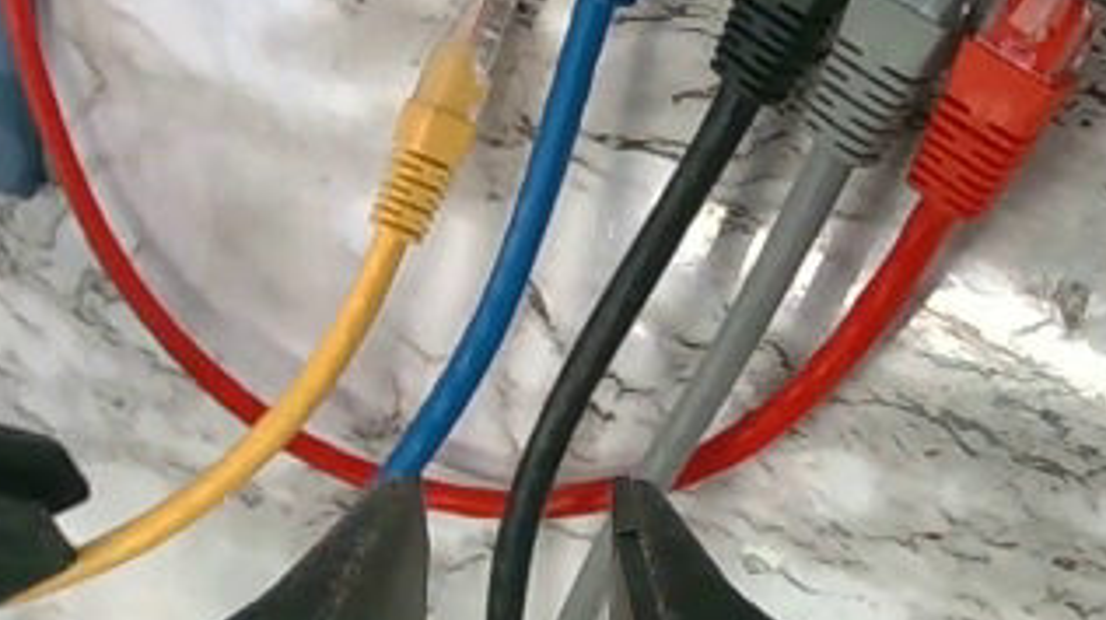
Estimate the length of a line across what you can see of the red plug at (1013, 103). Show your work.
Physical size ~ 1.3 cm
Opposite edges: (958, 67), (1045, 125)
Size in the image = sqrt((1045 - 958)**2 + (125 - 67)**2) = 105 px
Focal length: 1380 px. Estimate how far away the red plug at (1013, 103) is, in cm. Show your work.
Distance = focal length * physical size / size in the image = 1380 * 1.3 / 105 = 17.1 cm
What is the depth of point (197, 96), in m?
0.279
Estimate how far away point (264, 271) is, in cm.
28.0
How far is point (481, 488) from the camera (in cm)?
25.9
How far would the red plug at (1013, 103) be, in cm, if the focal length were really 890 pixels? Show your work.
Distance = focal length * physical size / size in the image = 890 * 1.3 / 105 = 11.0 cm
